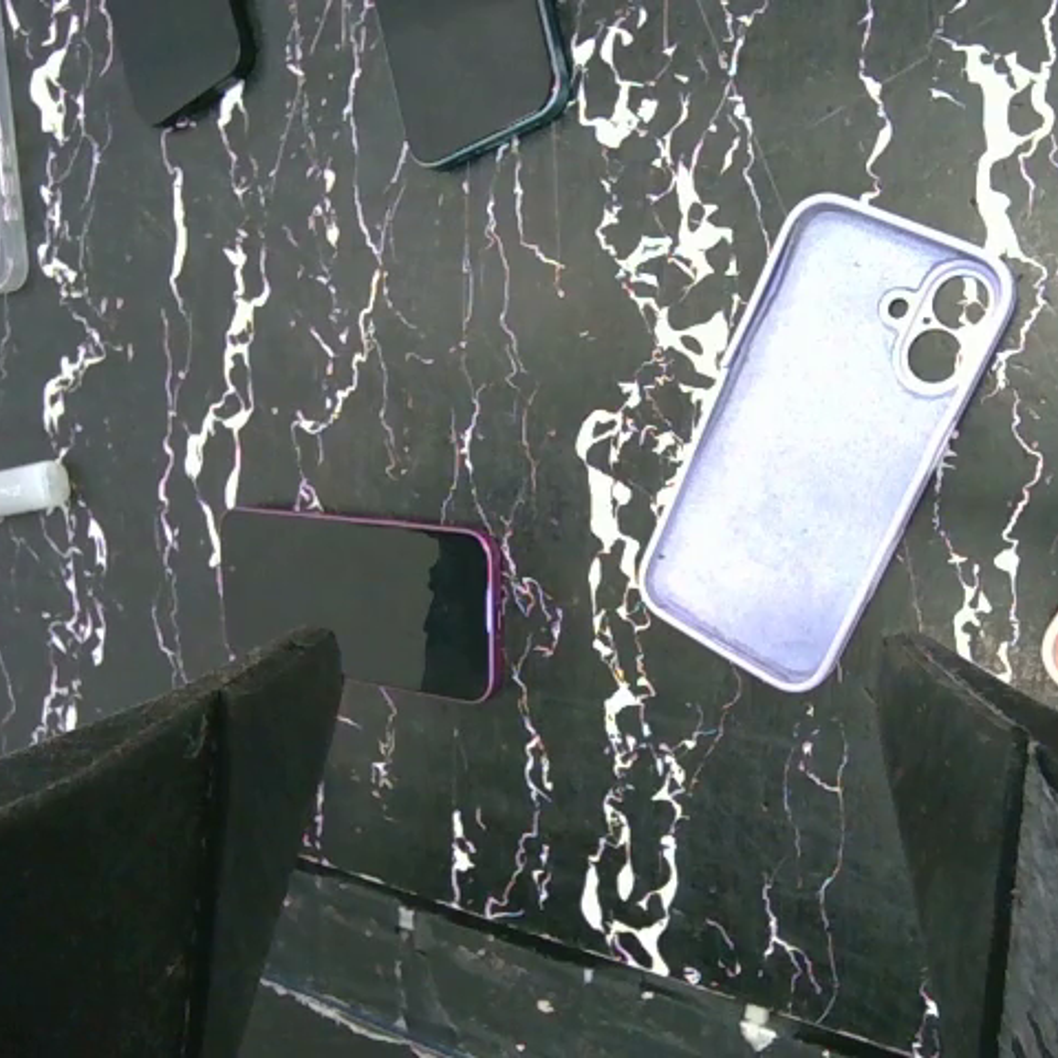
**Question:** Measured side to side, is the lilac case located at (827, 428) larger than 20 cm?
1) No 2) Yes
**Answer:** 1

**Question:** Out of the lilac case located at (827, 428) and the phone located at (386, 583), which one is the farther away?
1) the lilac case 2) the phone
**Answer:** 2

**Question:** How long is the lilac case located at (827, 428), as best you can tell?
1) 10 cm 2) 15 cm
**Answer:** 2

